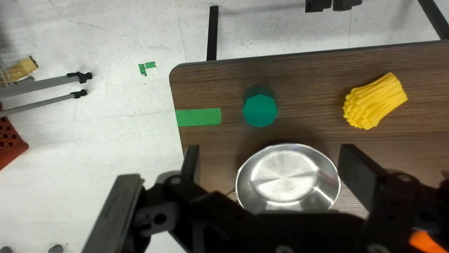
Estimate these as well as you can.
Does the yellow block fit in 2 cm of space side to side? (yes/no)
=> no
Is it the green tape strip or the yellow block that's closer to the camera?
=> the yellow block
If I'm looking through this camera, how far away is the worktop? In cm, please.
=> 31.5 cm
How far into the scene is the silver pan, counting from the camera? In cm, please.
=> 35.8 cm
